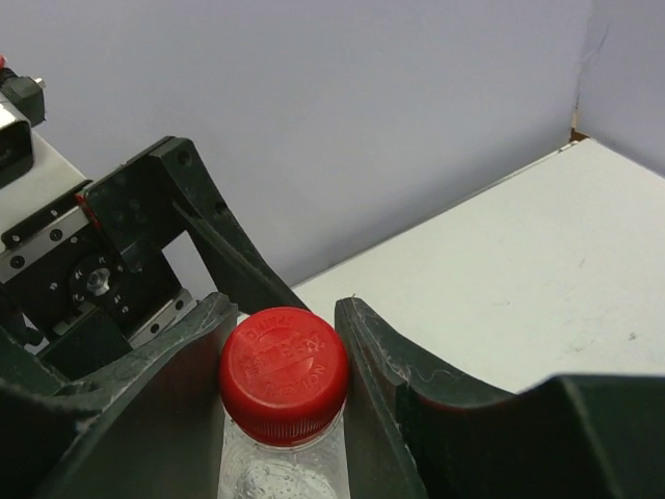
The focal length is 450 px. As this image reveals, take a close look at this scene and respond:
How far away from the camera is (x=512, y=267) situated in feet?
2.118

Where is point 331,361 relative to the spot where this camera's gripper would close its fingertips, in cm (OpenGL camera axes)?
(1.6, -0.8, 4.2)

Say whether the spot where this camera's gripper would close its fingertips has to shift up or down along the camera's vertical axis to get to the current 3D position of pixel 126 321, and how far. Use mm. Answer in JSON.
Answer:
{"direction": "down", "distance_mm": 21}

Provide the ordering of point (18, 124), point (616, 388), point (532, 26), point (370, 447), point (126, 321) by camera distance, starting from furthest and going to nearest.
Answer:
1. point (532, 26)
2. point (126, 321)
3. point (18, 124)
4. point (370, 447)
5. point (616, 388)

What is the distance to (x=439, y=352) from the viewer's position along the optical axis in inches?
23.08

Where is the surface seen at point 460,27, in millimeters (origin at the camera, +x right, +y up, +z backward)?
(166, 289, -599)

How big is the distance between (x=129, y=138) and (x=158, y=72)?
8.6cm

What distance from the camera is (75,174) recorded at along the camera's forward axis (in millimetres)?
209

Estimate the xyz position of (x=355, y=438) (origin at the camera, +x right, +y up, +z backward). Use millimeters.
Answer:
(5, -45, -109)

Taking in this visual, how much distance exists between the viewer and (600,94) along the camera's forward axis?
722 mm

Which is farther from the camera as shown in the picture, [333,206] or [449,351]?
[333,206]

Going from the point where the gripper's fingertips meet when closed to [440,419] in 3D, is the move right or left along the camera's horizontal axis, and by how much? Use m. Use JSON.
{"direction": "right", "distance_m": 0.028}

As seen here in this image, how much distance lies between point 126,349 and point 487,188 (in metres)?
0.661

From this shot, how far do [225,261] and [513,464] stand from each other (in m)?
0.206

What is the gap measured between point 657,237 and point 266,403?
2.245 feet

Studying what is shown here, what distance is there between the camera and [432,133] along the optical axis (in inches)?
27.19

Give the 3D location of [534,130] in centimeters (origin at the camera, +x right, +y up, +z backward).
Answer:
(33.3, 19.7, -77.4)

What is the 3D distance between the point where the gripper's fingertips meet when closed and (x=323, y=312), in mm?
528

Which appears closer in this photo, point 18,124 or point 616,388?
point 616,388

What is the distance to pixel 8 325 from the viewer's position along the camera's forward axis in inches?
7.74

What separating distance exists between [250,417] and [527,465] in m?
0.073

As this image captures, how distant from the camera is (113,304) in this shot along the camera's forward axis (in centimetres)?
23.0

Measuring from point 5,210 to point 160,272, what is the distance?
0.084m

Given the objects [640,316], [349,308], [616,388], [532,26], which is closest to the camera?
[616,388]

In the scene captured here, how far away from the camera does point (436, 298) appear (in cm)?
64.1

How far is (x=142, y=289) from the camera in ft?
0.792

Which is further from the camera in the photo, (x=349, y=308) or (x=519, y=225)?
(x=519, y=225)
